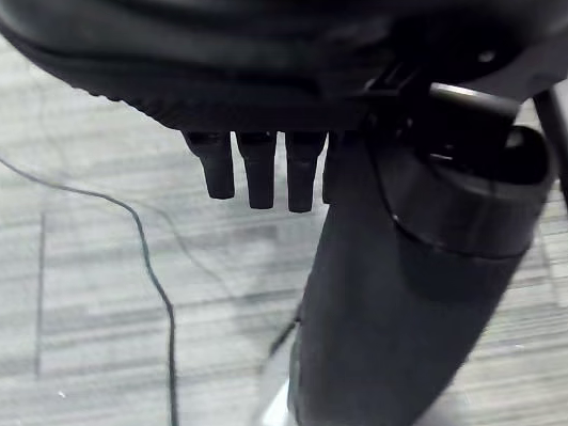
From the viewpoint of this photo, the spot at pixel (87, 161) is 734 mm away.
In camera coordinates, the spot at pixel (325, 333) has a depth of 74 mm.
Measured from the camera, the closer of the spot at pixel (95, 278) and the spot at pixel (20, 62) is the spot at pixel (95, 278).
The range from the camera to the spot at pixel (515, 325) is 572 mm.
The spot at pixel (159, 214) sits 688 mm from the camera.
The camera sees the spot at pixel (536, 356) at a depth of 555 mm.
